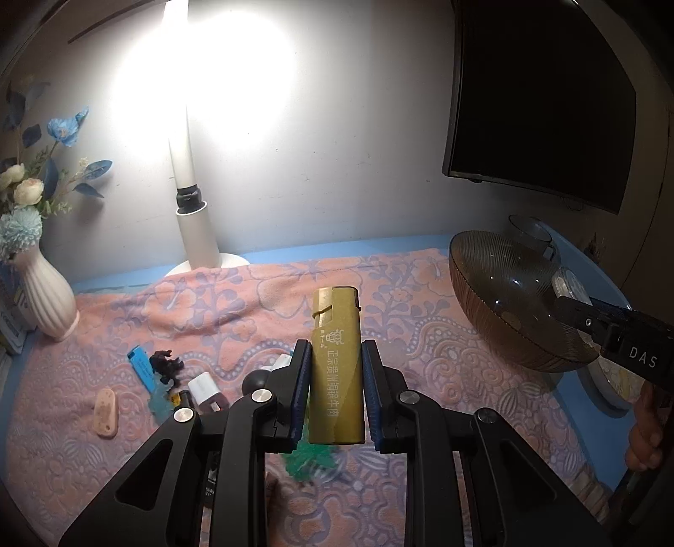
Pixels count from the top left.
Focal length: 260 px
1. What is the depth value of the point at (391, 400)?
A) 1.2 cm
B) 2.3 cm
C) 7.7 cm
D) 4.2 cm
C
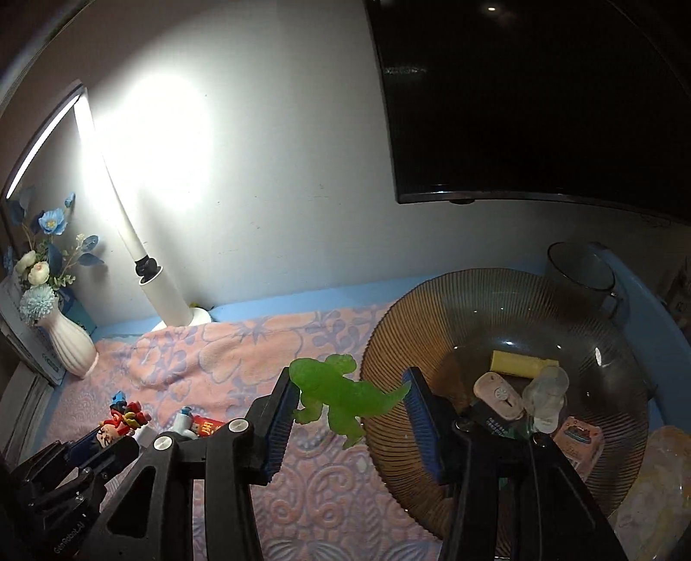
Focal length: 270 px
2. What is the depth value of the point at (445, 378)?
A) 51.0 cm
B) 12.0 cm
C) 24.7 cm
C
